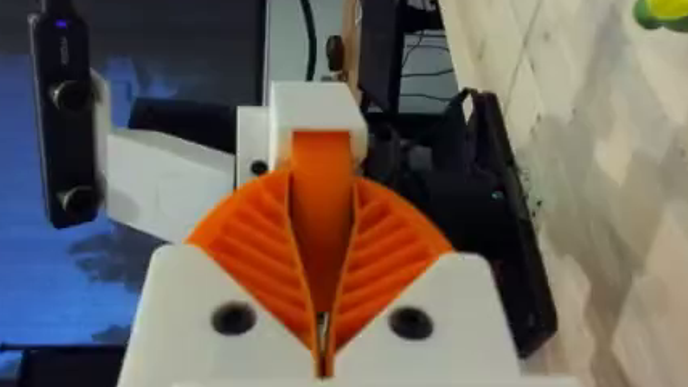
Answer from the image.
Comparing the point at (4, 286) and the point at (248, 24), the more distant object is the point at (248, 24).
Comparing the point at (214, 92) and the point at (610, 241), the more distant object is the point at (214, 92).
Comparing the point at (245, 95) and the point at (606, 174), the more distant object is the point at (245, 95).
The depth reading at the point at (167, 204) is 1 foot.
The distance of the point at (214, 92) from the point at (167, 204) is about 8 feet.
